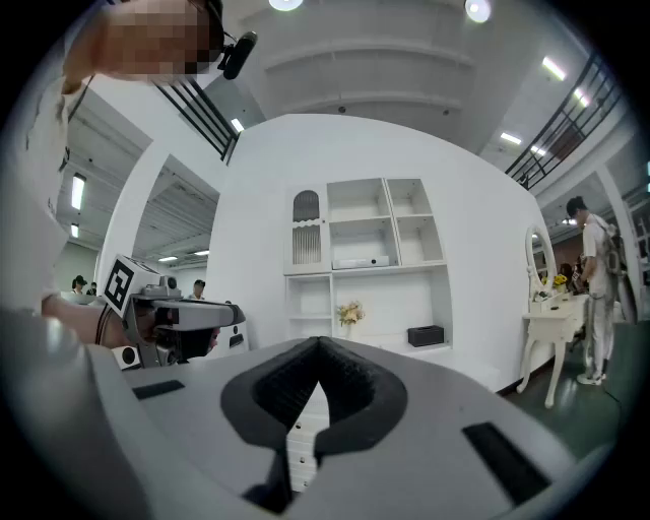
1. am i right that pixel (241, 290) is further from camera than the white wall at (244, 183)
No.
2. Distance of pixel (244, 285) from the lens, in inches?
48.3in.
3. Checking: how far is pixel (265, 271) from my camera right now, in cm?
120.4cm.
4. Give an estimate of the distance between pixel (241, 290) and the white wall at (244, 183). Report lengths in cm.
119.9cm.
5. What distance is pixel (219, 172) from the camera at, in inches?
61.6in.
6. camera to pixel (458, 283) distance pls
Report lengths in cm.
80.2cm.
